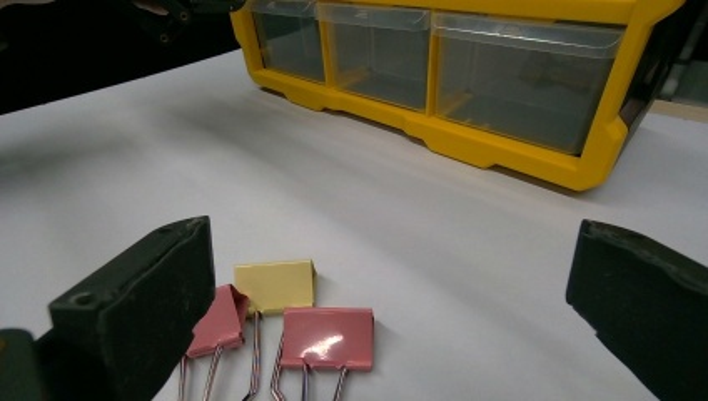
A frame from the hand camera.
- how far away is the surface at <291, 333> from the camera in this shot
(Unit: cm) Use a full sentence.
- The distance from the camera to the surface at <291, 333> comes out to 16.8 cm.
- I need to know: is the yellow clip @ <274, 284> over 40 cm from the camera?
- No
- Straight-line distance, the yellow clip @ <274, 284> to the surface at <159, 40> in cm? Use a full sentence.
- The 3D distance between the yellow clip @ <274, 284> and the surface at <159, 40> comes to 21.2 cm.
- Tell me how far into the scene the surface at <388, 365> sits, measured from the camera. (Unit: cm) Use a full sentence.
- The picture puts the surface at <388, 365> at a depth of 16.3 cm.
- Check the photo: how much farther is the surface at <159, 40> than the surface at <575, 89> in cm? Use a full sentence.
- The difference in camera distance, the surface at <159, 40> minus the surface at <575, 89>, is 5.0 cm.
